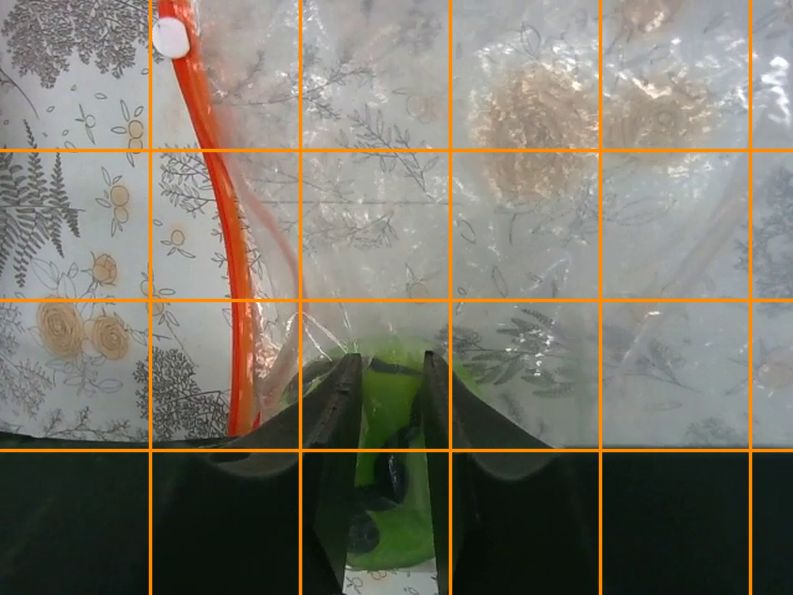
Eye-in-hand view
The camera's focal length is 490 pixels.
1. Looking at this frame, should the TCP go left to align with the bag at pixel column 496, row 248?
Nope
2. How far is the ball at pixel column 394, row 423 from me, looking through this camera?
15.2 centimetres
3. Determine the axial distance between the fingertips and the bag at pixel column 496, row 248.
6.1 centimetres
